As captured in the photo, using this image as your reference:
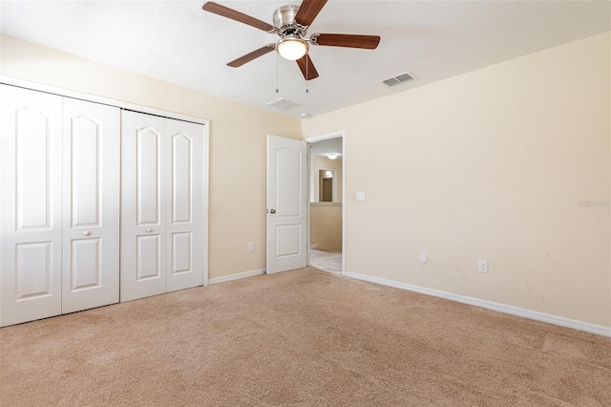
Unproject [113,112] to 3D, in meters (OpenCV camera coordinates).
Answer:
(-1.98, -0.94, 2.92)

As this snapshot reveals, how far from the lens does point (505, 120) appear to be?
9.14 ft

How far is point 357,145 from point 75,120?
323cm

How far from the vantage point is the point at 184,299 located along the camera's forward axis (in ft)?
10.2

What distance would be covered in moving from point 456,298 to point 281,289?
6.49 feet

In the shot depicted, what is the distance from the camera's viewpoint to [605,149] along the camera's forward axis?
2.32 metres

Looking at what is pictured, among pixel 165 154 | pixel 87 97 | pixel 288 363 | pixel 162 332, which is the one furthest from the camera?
pixel 165 154

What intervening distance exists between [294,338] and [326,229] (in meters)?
4.40

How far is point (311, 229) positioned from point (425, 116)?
13.3 ft

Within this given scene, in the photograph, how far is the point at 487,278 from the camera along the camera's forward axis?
9.49 ft

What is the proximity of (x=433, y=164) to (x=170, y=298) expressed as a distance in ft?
10.9

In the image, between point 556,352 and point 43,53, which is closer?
point 556,352

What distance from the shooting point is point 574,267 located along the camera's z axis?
2.44m

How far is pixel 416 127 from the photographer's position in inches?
135

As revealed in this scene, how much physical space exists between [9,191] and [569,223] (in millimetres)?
4821

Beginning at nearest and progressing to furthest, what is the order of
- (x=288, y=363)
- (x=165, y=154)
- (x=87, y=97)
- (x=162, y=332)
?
1. (x=288, y=363)
2. (x=162, y=332)
3. (x=87, y=97)
4. (x=165, y=154)

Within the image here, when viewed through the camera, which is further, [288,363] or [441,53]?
[441,53]

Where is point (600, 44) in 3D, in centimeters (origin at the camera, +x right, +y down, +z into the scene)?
(242, -130, 233)

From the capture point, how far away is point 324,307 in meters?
2.91

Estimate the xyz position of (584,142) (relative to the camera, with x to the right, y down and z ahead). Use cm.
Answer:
(236, -51, 240)

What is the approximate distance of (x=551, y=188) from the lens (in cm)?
255

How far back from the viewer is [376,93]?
3.62 m
